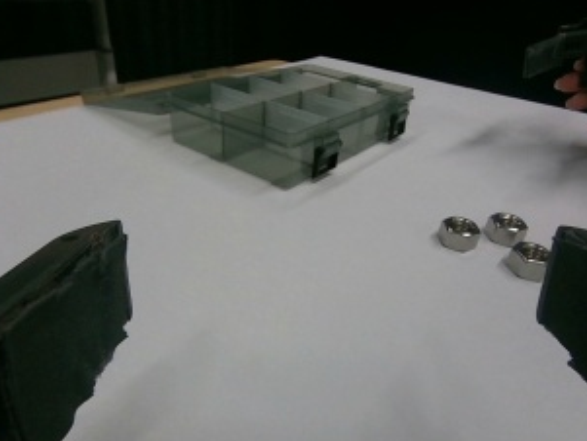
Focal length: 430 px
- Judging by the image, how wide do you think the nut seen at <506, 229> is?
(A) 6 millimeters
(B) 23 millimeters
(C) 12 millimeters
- B
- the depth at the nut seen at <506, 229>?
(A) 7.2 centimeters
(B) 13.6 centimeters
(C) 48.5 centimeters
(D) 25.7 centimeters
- D
